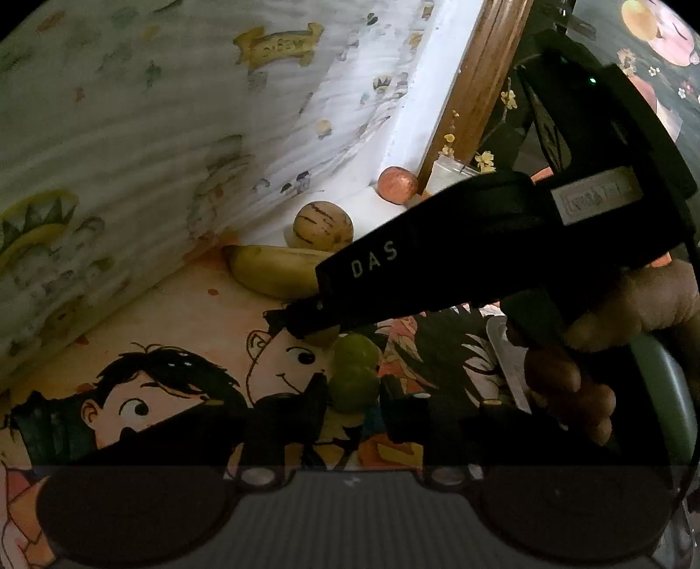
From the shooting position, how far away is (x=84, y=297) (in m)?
0.100

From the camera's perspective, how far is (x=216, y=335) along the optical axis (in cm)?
17.2

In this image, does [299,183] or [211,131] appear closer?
[211,131]

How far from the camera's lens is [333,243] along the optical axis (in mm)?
255

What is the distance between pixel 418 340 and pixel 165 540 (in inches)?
8.33

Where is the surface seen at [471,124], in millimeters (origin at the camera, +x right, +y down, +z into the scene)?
(197, -296, 453)

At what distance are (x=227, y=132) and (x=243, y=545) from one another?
0.159 meters

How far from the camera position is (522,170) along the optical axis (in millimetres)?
629

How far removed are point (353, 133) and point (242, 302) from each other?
185mm

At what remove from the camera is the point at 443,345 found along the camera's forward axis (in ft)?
0.781

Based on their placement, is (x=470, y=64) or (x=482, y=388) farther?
(x=470, y=64)

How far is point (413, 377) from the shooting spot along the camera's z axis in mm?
199

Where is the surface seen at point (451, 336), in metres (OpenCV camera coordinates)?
(0.079, 0.027, 0.250)

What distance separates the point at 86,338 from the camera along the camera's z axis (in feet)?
0.404

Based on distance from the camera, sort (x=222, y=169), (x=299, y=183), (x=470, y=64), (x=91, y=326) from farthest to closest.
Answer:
1. (x=470, y=64)
2. (x=299, y=183)
3. (x=222, y=169)
4. (x=91, y=326)

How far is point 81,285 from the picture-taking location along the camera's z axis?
9.4 cm

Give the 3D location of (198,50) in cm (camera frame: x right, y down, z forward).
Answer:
(-5.9, -9.8, 8.5)

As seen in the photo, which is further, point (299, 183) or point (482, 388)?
point (299, 183)

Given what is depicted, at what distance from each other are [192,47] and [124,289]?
4.36 inches

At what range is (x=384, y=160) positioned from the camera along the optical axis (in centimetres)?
52.9

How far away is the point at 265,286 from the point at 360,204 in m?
0.266

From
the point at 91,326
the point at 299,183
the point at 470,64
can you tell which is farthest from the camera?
the point at 470,64

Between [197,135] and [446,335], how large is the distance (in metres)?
0.220
